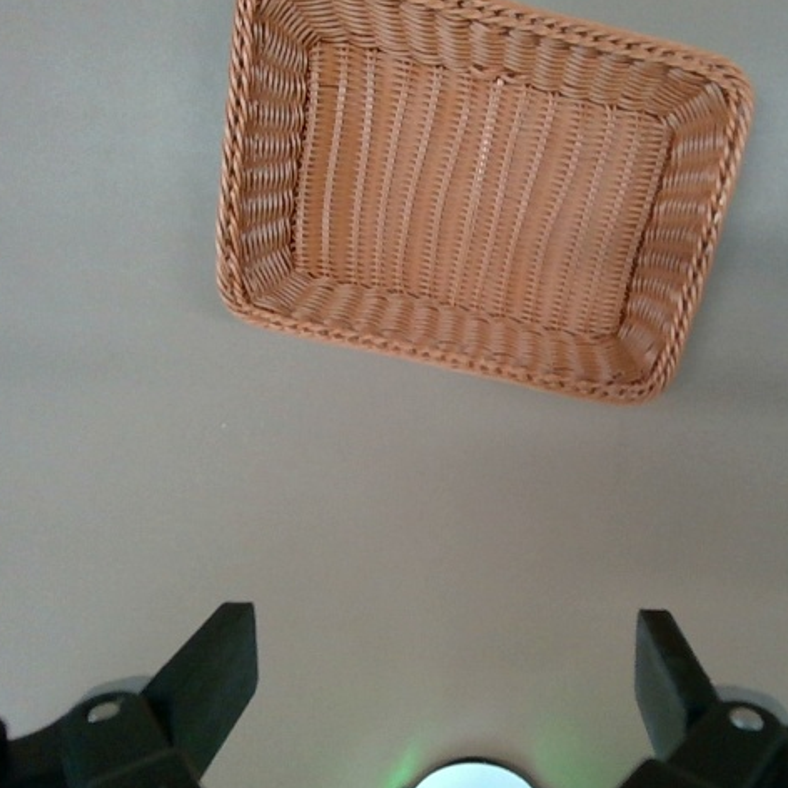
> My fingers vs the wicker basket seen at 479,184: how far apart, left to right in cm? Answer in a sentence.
The left-right offset of the wicker basket seen at 479,184 with respect to the end effector is 0.4 cm to the right.
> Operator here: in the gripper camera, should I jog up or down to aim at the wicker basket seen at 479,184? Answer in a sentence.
Pointing the TCP at the wicker basket seen at 479,184 means moving it in the image up.
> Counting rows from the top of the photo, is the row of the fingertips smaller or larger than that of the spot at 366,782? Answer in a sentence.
The row number is smaller for the fingertips.
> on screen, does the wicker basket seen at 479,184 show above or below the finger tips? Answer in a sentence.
In the image, the wicker basket seen at 479,184 is above the finger tips.
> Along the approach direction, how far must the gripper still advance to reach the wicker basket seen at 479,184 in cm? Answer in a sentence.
Looking down the gripper's axis, the fingertips are behind the wicker basket seen at 479,184 by 35.2 cm.
